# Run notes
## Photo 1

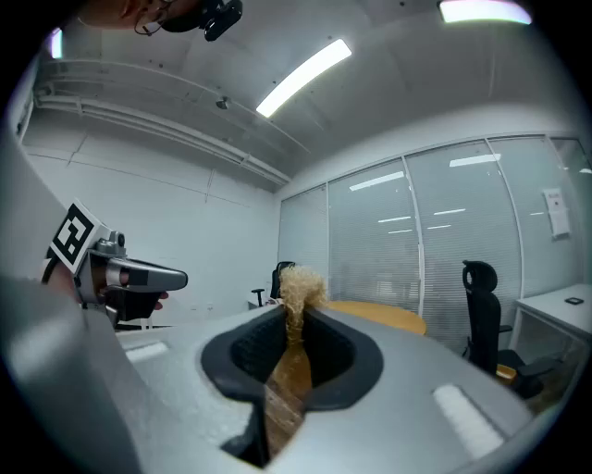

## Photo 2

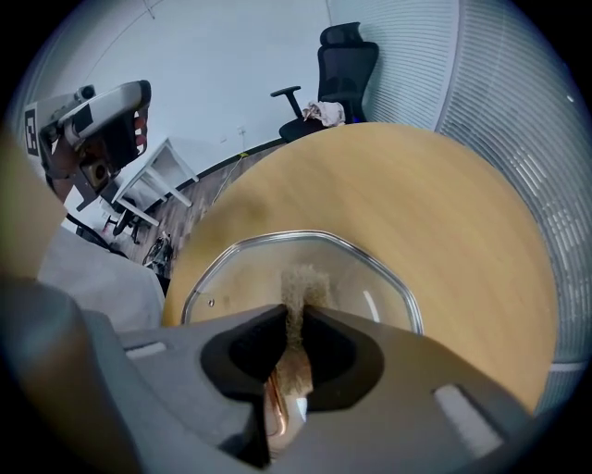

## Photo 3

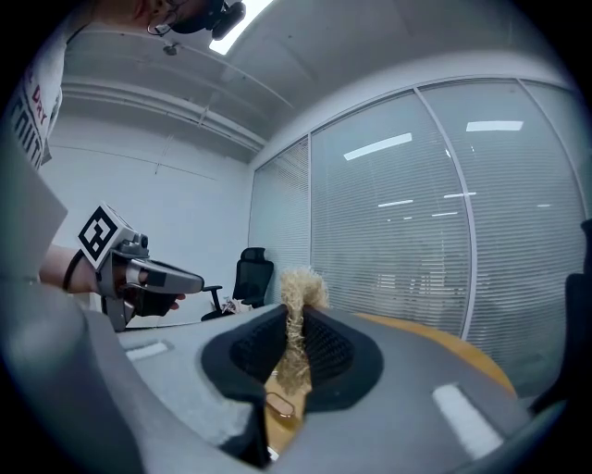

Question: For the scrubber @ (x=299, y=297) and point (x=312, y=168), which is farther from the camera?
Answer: point (x=312, y=168)

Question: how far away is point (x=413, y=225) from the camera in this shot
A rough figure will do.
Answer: around 0.7 m

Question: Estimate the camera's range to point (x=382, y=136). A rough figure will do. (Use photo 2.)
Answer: around 0.3 m

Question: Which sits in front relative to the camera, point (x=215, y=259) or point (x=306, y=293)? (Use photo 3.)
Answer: point (x=306, y=293)

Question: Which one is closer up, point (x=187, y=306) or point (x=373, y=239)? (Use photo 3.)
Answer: point (x=373, y=239)

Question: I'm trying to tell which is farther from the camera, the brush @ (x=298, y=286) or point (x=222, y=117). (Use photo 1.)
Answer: point (x=222, y=117)

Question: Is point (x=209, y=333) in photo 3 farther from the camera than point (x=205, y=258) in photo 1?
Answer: no

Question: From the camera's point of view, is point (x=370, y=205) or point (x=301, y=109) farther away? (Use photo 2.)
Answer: point (x=301, y=109)

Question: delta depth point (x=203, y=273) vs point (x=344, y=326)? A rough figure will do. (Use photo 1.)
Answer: around 1.8 m

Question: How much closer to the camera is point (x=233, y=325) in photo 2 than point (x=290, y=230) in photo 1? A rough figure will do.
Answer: 2.5 m

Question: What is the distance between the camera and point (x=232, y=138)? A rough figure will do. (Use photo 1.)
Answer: around 2.3 m

